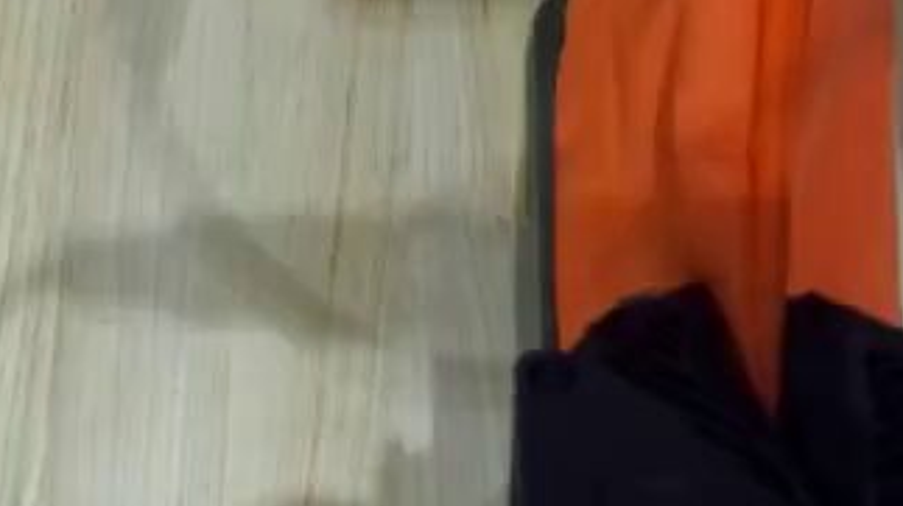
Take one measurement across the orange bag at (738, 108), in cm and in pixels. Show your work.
Physical size: about 6.7 cm
Edges: (555, 114), (890, 104)
Apparent size = sqrt((890 - 555)^2 + (114 - 104)^2) = 335 px
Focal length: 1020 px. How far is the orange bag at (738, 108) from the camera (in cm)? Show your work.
Distance from the camera = focal length * physical size / apparent size = 1020 * 6.7 / 335 = 20.4 cm
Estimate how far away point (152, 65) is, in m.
0.28
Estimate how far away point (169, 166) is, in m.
0.28
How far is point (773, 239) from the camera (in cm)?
18.4
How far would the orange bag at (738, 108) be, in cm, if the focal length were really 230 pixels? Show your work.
Distance from the camera = focal length * physical size / apparent size = 230 * 6.7 / 335 = 4.6 cm
